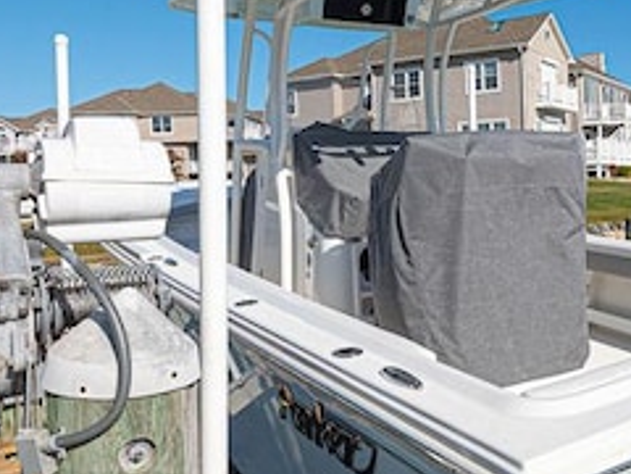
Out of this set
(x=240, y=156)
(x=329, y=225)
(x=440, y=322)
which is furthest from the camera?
(x=240, y=156)

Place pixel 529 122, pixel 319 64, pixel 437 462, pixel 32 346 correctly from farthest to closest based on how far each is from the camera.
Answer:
pixel 319 64 → pixel 529 122 → pixel 32 346 → pixel 437 462

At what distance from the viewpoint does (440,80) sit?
4.54m

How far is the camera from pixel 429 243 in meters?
2.86

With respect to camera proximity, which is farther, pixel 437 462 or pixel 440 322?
pixel 440 322

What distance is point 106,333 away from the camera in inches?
79.2

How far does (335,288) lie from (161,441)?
1.96 metres

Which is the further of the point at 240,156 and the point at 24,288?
the point at 240,156

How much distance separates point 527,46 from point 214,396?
2642 cm

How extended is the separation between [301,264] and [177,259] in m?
0.78

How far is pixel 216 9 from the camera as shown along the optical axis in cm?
171

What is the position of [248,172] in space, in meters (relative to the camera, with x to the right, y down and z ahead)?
(-0.38, -0.40, 5.13)

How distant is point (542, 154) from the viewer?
2.86 m

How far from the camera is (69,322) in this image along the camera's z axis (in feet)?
7.41

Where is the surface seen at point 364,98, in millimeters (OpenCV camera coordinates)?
(300, -822, 4779)

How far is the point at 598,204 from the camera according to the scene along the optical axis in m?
17.8

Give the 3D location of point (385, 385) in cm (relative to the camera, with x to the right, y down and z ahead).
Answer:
(19, 38, 211)

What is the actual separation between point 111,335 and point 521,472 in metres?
0.95

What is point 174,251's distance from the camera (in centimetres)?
468

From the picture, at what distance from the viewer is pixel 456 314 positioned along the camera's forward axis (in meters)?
2.83

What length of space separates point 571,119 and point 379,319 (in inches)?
1145

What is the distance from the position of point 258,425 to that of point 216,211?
1.79 meters

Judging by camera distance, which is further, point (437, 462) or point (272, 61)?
point (272, 61)
